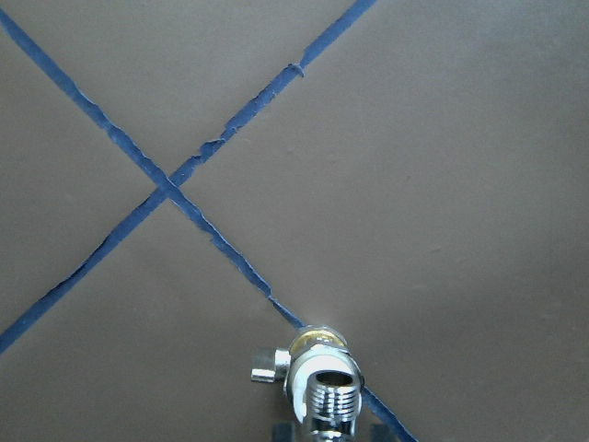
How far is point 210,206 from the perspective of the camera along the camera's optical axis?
11.90 inches

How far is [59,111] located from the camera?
301mm

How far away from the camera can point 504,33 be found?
0.316 m

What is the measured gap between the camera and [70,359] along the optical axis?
0.963ft

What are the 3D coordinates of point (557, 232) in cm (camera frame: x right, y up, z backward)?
(19.2, -0.9, -31.1)

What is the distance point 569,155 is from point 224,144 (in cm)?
25.4

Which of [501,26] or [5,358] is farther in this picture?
[501,26]

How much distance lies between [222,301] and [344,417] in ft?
0.433

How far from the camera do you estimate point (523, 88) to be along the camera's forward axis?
1.034 ft

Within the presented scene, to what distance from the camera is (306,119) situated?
30.8 cm

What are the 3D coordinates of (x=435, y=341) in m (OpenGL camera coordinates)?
(0.100, -0.087, -0.304)

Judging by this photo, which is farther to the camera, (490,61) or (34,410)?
(490,61)

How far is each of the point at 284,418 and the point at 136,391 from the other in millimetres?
104

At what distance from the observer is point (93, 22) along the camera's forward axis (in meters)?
0.305

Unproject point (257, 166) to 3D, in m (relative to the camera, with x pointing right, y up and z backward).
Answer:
(-0.028, 0.038, -0.305)

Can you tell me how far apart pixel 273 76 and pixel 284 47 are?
2.3 cm

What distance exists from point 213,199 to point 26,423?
0.200 m

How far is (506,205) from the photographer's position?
311 millimetres

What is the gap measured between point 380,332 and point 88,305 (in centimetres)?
20.5

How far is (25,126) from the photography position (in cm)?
30.0
